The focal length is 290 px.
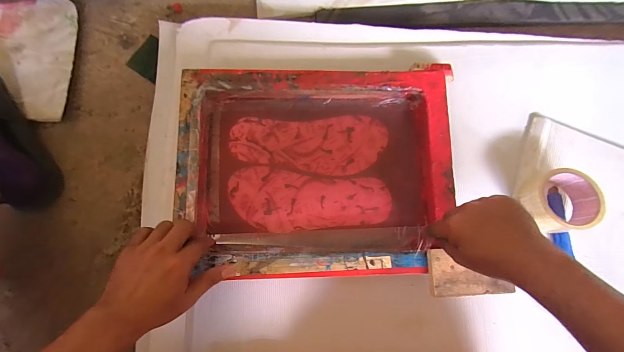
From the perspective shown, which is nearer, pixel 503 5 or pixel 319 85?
pixel 319 85

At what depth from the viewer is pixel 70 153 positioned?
50.9 cm

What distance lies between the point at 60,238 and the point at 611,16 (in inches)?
44.39

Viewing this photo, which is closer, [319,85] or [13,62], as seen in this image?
[319,85]

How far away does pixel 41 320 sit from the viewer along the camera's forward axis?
470 millimetres

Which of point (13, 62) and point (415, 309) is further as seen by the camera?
point (13, 62)

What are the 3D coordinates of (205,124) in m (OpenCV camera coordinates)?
(-0.166, -0.080, 0.458)

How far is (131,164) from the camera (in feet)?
1.69

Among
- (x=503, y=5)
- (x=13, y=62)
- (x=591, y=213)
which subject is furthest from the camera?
(x=503, y=5)

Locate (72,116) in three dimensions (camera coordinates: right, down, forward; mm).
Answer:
(-420, -104, 517)

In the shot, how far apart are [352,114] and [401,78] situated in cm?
9.3

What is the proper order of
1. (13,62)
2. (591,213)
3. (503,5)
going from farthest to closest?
(503,5) → (13,62) → (591,213)

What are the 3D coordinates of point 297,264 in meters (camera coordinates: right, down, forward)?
(-0.021, 0.126, 0.419)

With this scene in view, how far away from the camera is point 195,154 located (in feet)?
1.42

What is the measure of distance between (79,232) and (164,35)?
363mm

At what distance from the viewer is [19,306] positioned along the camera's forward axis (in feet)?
1.53

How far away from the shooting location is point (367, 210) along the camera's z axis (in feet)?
1.51

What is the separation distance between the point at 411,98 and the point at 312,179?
0.21 meters

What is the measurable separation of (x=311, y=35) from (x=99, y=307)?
489mm

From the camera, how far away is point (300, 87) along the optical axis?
455 millimetres

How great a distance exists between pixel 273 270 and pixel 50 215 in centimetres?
39.5

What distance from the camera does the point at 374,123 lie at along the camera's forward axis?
48.2cm

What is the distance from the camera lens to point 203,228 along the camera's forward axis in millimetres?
439
